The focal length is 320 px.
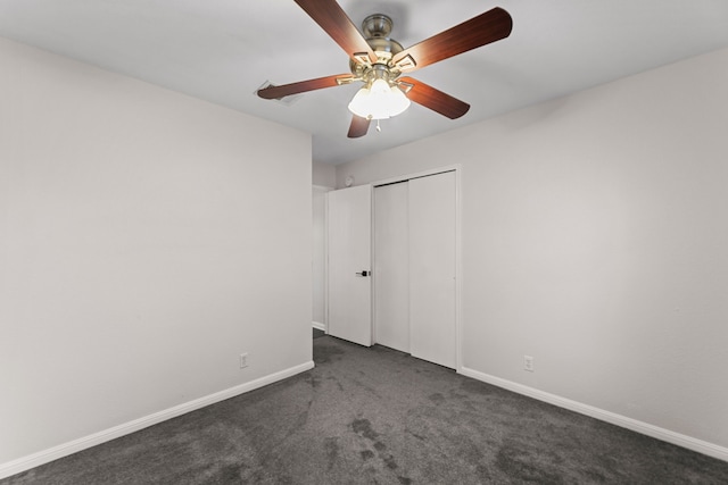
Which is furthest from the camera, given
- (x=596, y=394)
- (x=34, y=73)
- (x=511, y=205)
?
(x=511, y=205)

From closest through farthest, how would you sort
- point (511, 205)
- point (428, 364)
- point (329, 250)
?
point (511, 205), point (428, 364), point (329, 250)

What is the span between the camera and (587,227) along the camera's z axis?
2420 millimetres

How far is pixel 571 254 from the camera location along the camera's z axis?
2498 millimetres

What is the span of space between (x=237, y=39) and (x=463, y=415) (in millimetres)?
2937

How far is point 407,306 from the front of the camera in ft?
12.4

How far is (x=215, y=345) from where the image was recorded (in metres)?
2.63

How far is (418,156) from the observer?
11.7 feet

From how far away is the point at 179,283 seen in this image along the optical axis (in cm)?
245

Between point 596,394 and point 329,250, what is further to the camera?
point 329,250

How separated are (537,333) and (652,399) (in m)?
0.78

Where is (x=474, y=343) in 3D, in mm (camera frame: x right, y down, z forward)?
(1071, 978, 3066)

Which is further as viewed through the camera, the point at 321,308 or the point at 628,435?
the point at 321,308

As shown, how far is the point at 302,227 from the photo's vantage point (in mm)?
3262

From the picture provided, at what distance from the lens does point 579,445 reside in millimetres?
2033

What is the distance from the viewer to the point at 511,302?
2826mm

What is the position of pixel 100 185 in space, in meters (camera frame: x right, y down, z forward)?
(-1.75, -0.38, 2.12)

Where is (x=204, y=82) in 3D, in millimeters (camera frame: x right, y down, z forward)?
(-1155, -1159, 2295)

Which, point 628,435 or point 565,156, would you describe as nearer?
point 628,435

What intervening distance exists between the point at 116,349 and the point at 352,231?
268 centimetres

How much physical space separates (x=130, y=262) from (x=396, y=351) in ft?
9.33

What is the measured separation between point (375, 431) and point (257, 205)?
2.09 meters

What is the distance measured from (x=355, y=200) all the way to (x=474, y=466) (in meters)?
3.03
